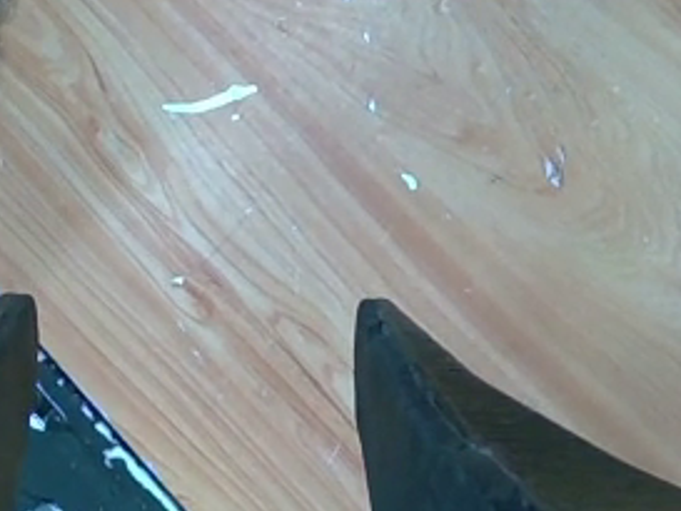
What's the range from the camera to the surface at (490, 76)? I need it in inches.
11.6 in
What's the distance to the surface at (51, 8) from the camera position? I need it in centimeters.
33.0 cm
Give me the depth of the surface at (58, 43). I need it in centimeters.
33.1 cm
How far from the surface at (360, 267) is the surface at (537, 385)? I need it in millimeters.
64 mm
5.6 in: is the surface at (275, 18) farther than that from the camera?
Yep
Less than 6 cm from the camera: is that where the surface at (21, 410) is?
Nope
